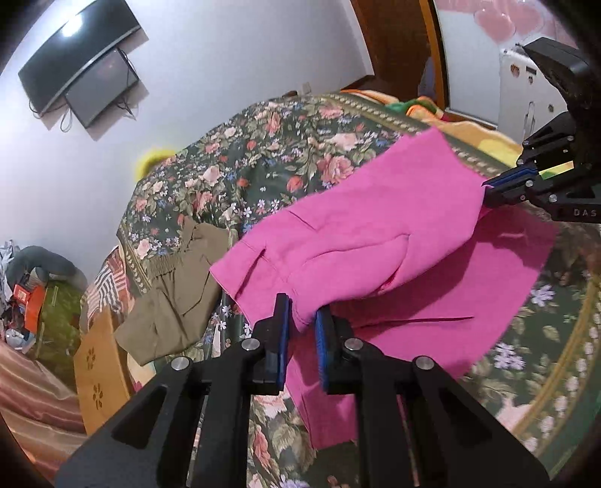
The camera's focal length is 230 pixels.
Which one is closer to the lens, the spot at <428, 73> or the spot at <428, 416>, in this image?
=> spot at <428, 416>
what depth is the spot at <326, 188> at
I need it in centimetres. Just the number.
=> 33
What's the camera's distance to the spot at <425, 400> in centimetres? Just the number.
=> 5
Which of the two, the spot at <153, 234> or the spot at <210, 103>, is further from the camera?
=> spot at <210, 103>
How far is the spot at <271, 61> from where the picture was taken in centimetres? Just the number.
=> 129
